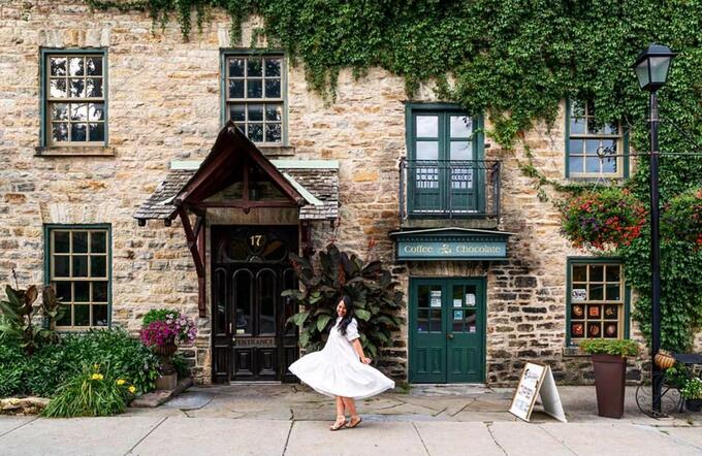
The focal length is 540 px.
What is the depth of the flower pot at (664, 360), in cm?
734.8
